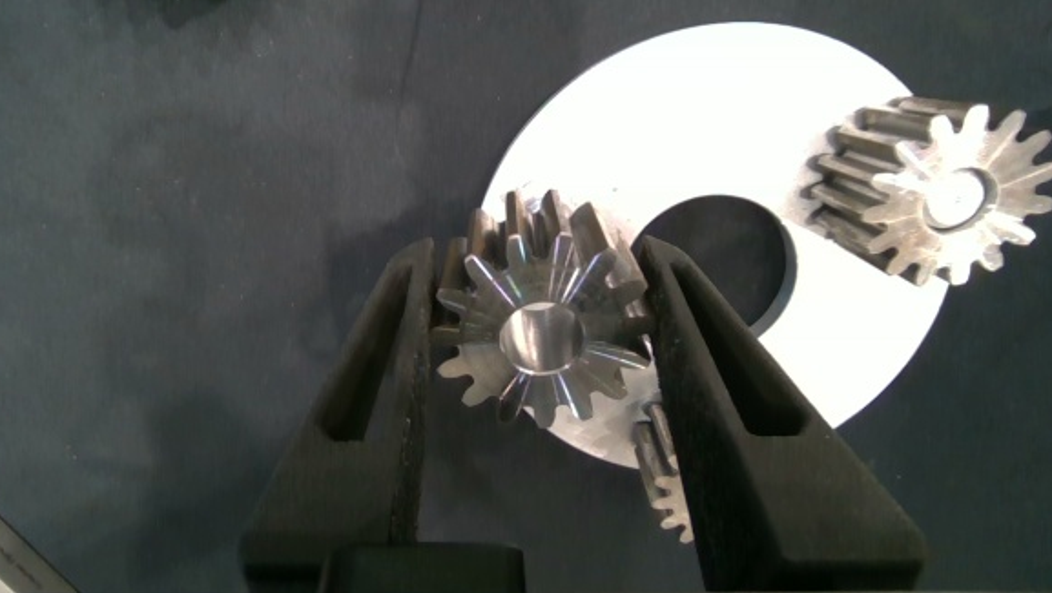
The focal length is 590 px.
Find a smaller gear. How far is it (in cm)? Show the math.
Location: (928, 196)
Endpoints: (931, 101), (931, 274)
Size in the image = 274 - 101 = 173 px
Real size ~ 4.1 cm
Depth = focal length * real size / size in the image = 590 * 4.1 / 173 = 14.0 cm
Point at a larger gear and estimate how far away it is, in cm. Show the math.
Location: (542, 332)
Endpoints: (455, 313), (637, 305)
Size in the image = sqrt((637 - 455)**2 + (313 - 305)**2) = 182 px
Real size ~ 3.3 cm
Depth = focal length * real size / size in the image = 590 * 3.3 / 182 = 10.7 cm
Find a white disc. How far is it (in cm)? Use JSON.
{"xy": [697, 119], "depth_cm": 15.5}
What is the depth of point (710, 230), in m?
0.169
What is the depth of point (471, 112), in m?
0.161
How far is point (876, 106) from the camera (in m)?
0.150
